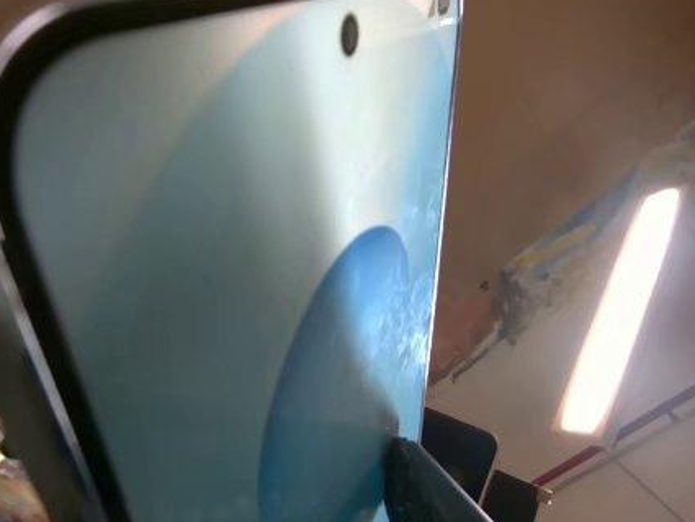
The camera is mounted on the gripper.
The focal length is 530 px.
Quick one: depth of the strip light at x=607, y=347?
That's 187.1 centimeters.
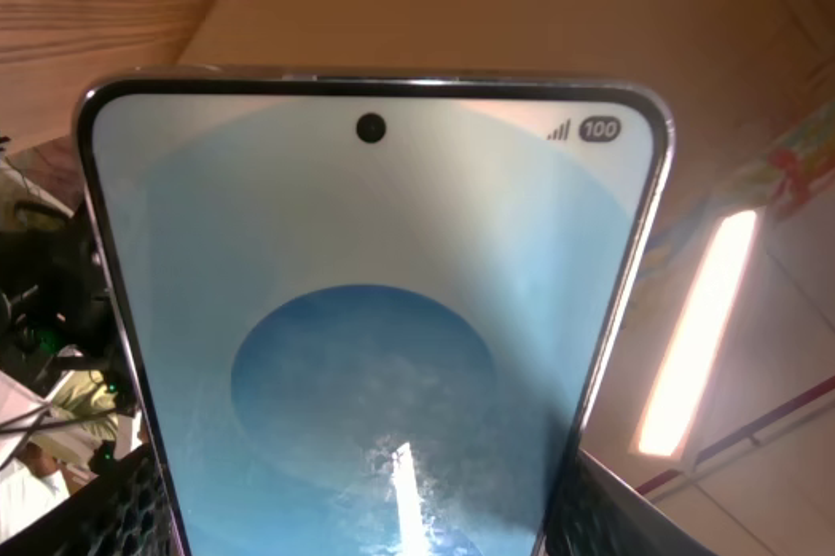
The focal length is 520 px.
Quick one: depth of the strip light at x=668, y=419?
That's 178.8 centimeters.
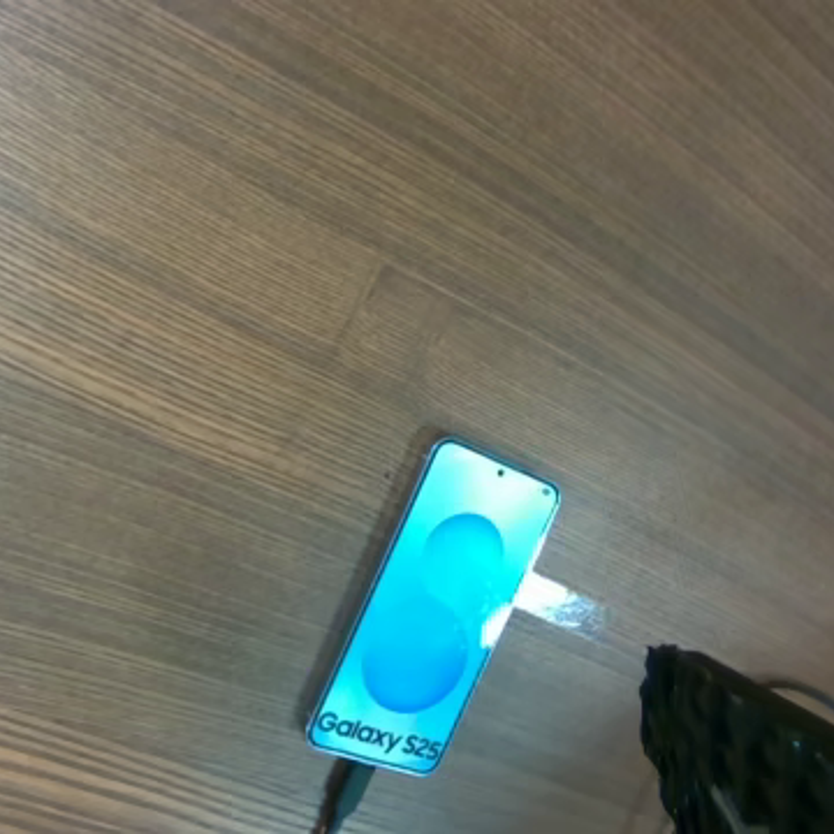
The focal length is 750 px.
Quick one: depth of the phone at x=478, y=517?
That's 32.9 centimeters.
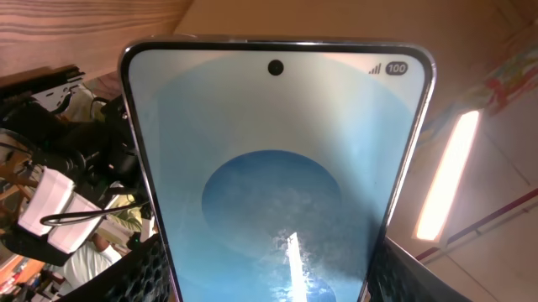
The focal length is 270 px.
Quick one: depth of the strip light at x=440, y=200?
That's 181.1 centimeters.
